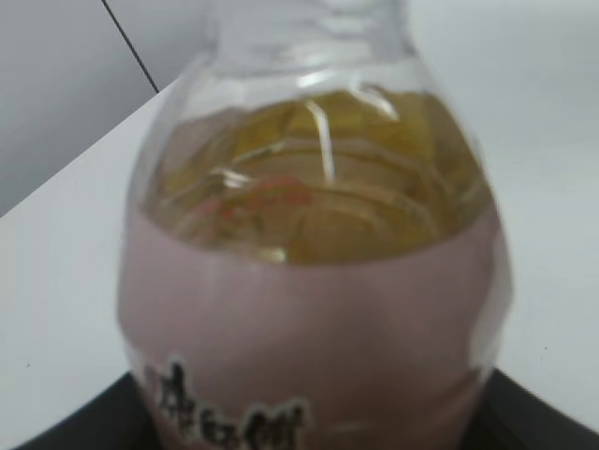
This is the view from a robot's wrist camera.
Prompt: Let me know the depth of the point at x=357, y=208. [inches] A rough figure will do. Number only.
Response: 12

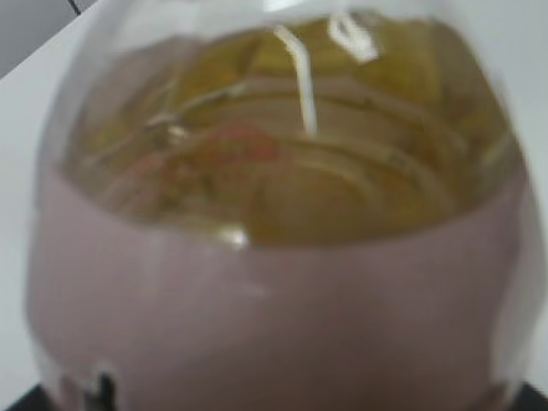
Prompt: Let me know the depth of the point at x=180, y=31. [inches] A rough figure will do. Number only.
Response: 17

